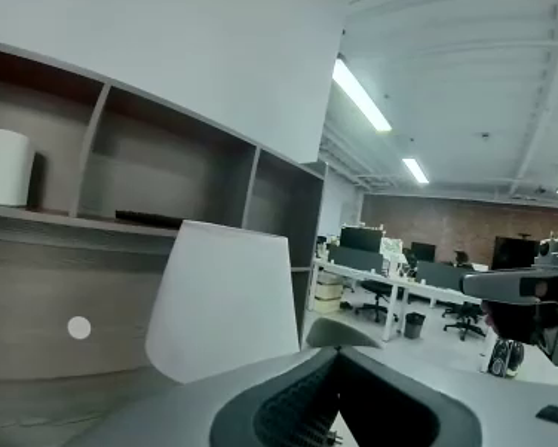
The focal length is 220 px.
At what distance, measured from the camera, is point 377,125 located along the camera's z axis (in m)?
2.288

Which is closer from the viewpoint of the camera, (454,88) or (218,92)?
(218,92)

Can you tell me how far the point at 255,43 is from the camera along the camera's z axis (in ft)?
1.992

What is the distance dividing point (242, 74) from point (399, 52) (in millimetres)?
1941

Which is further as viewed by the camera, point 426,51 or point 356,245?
point 356,245

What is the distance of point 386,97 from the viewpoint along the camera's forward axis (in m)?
2.308

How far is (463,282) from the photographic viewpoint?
0.175 metres

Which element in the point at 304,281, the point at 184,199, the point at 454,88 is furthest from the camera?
the point at 454,88

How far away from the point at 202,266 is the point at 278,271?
9.5 centimetres

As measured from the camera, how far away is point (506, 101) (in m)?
1.484

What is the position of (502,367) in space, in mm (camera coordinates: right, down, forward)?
(2025, 1359, 1188)

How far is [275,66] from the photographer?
0.669 m

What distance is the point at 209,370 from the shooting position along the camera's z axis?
0.220 meters

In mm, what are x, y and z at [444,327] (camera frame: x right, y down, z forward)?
(2360, 1524, 2481)

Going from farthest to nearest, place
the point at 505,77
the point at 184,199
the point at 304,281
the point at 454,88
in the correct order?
1. the point at 454,88
2. the point at 505,77
3. the point at 304,281
4. the point at 184,199

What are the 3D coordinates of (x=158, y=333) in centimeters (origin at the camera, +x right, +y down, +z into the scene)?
(-14.7, 12.4, 24.0)

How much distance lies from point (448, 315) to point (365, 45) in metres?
4.282

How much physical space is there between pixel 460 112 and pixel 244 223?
3006 mm

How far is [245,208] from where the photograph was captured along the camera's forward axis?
1.630 feet

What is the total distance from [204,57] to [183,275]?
22.07 inches

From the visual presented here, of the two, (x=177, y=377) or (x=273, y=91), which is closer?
(x=177, y=377)

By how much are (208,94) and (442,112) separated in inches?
113.60

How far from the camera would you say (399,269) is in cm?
233.3
